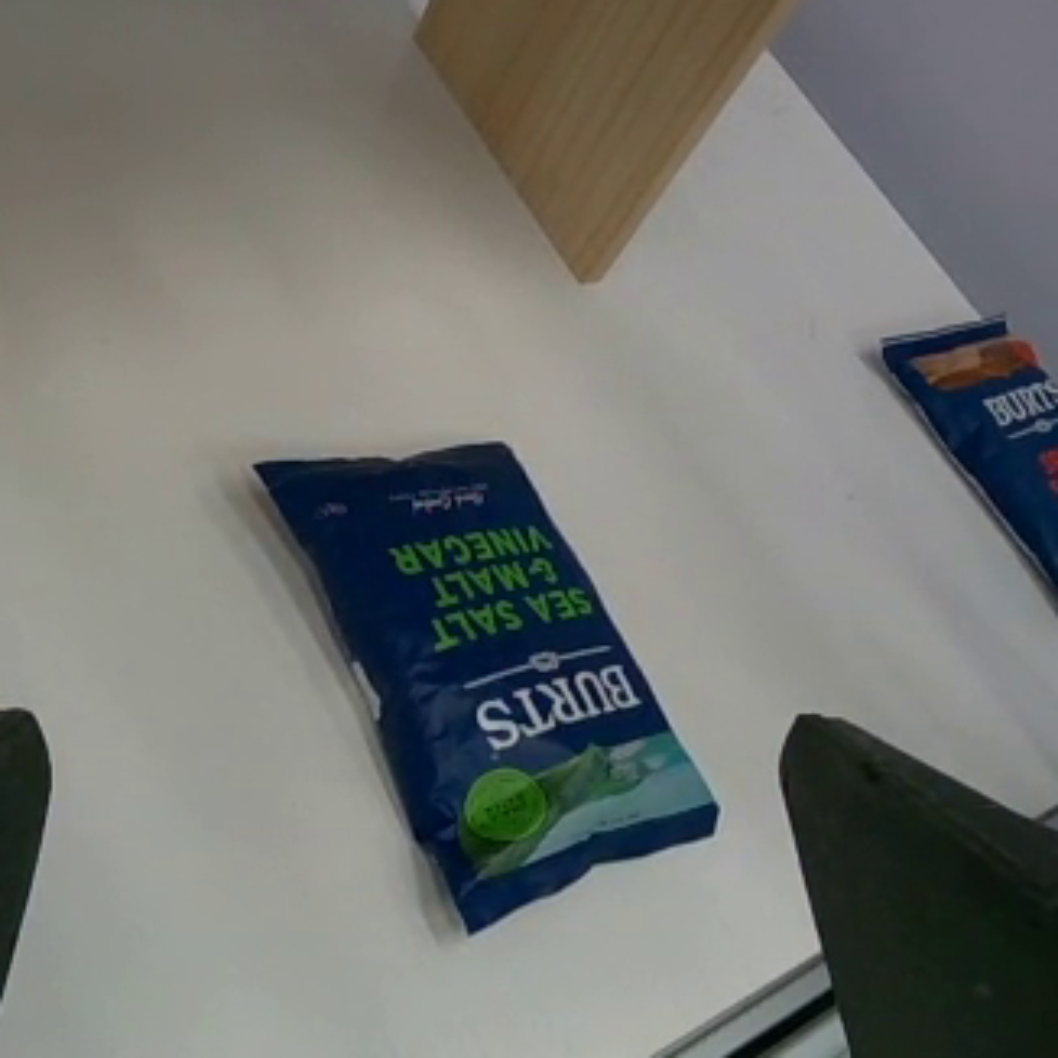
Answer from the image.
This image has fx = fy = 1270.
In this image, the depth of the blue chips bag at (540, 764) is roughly forty-seven centimetres.
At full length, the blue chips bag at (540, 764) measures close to eighteen centimetres.
